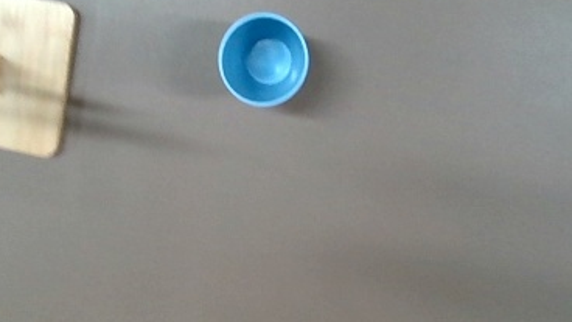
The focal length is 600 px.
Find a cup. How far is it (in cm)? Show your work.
Position in the image: (265, 63)
Edges: (263, 13), (263, 106)
Span in pixels = 106 - 13 = 93 px
Physical span: about 8.8 cm
Depth = focal length * physical span / span in pixels = 600 * 8.8 / 93 = 56.8 cm
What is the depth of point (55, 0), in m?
0.613
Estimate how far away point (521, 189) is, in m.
0.646
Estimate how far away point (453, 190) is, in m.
0.648
